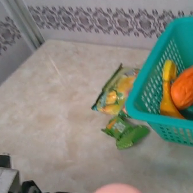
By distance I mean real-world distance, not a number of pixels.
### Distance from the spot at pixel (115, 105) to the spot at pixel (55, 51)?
338 mm.

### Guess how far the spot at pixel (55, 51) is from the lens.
770 mm.

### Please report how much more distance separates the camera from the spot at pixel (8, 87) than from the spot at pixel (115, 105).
205 mm.

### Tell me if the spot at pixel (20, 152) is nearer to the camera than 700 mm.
Yes.

